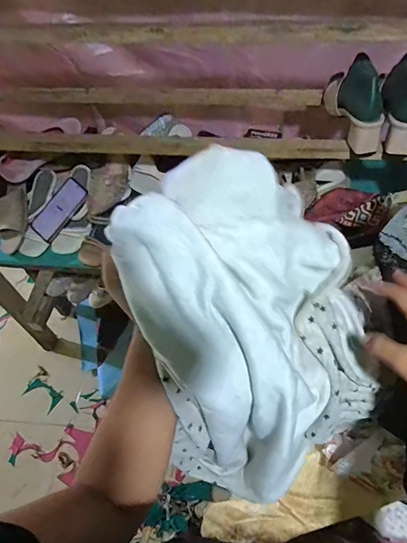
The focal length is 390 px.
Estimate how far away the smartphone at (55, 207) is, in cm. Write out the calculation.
Opposite edges: (81, 184), (38, 236)
Real size across the line of sight ≈ 17.4 cm
Apparent size = √((81 − 38)² + (236 − 184)²) = 67 px
Depth = focal length × real size ÷ apparent size = 390 × 17.4 ÷ 67 = 101.3 cm
